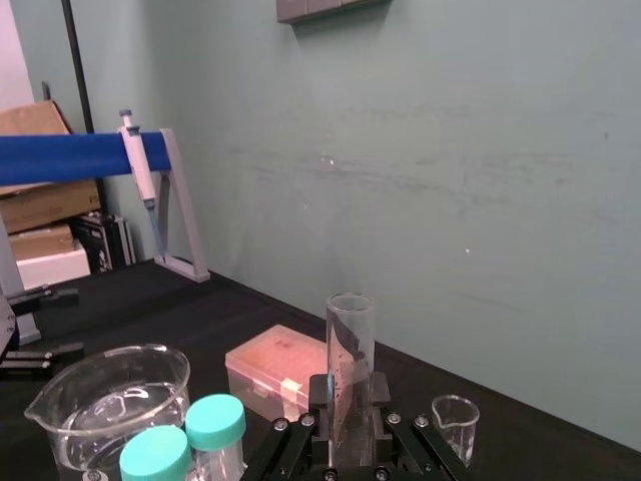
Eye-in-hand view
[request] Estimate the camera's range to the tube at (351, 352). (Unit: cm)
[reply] Approximately 14.7cm.
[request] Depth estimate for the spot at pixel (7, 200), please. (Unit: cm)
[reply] Approximately 150.6cm.
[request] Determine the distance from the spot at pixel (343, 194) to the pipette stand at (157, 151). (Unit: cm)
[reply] Approximately 38.5cm.
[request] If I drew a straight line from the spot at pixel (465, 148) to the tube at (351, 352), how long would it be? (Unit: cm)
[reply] Approximately 60.6cm.
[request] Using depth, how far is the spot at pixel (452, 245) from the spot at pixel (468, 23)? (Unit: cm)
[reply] Approximately 36.7cm.
